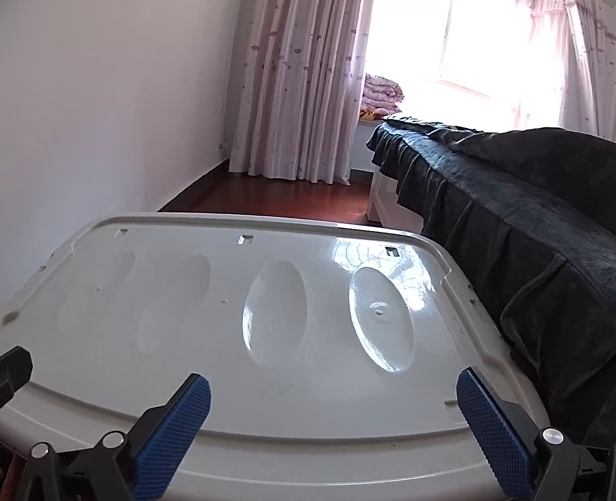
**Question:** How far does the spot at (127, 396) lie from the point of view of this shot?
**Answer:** Depth: 202 millimeters.

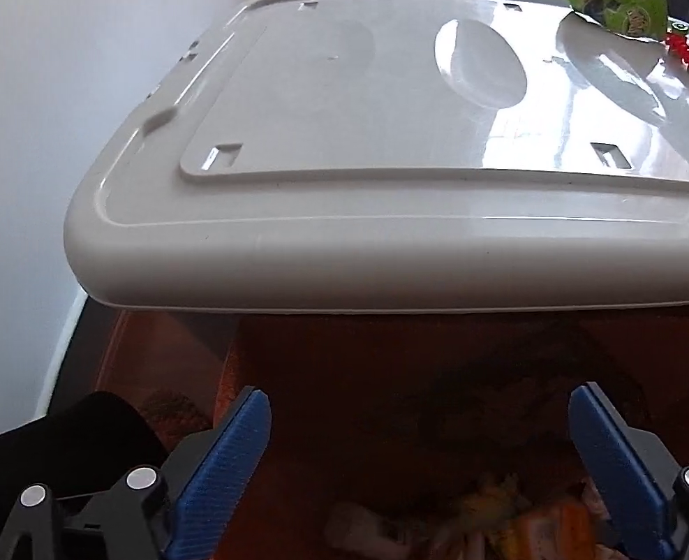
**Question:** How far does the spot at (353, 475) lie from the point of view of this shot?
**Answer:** Depth: 344 millimeters.

